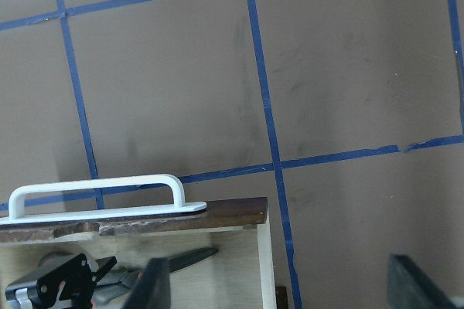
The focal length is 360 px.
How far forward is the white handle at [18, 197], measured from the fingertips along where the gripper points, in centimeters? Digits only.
17.6
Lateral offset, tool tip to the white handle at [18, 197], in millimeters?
left by 231
